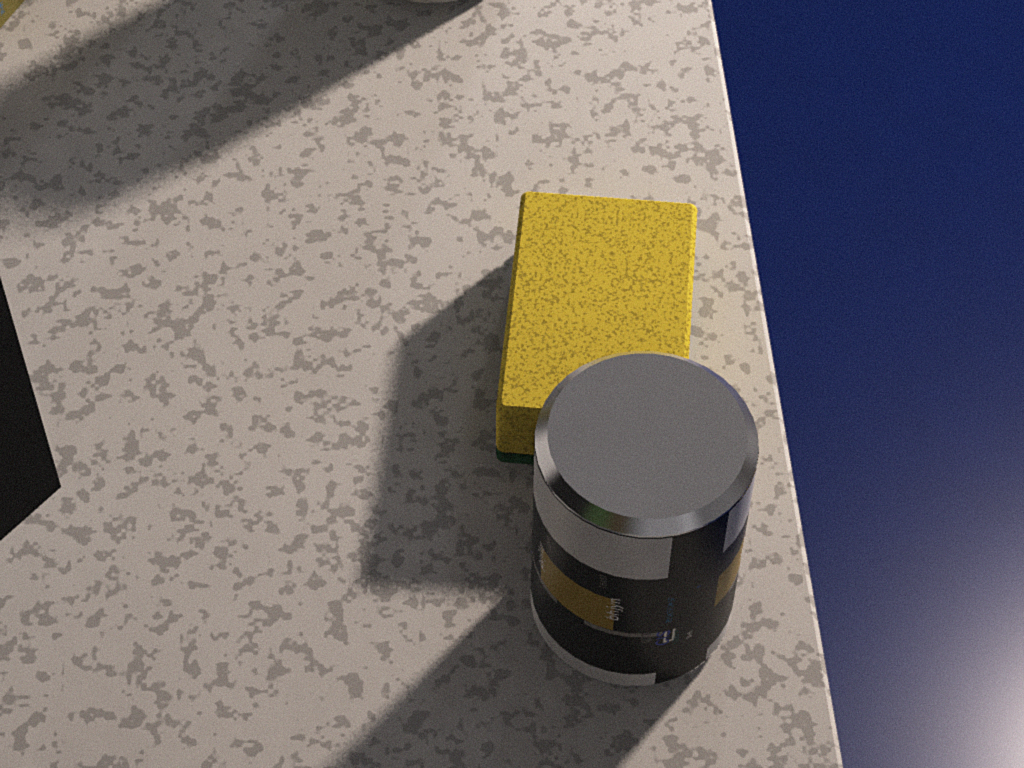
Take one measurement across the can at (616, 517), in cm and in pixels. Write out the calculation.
Physical span: about 7.1 cm
Edge pixels: (533, 516), (746, 521)
Apparent span = sqrt((746 - 533)^2 + (521 - 516)^2) = 213 px
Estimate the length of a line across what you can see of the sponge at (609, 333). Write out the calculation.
Physical span: about 7.0 cm
Edge pixels: (505, 326), (689, 339)
Apparent span = sqrt((689 - 505)^2 + (339 - 326)^2) = 184 px
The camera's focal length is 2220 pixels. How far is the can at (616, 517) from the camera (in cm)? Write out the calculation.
Distance from the camera = focal length * physical span / apparent span = 2220 * 7.1 / 213 = 74.0 cm
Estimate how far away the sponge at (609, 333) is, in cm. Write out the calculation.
Distance from the camera = focal length * physical span / apparent span = 2220 * 7.0 / 184 = 84.5 cm
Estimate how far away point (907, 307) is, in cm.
203.8
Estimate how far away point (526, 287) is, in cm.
85.8
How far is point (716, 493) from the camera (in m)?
0.715
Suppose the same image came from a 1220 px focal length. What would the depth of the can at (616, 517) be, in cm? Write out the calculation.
Distance from the camera = focal length * physical span / apparent span = 1220 * 7.1 / 213 = 40.7 cm
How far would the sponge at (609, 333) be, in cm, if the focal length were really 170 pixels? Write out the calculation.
Distance from the camera = focal length * physical span / apparent span = 170 * 7.0 / 184 = 6.5 cm
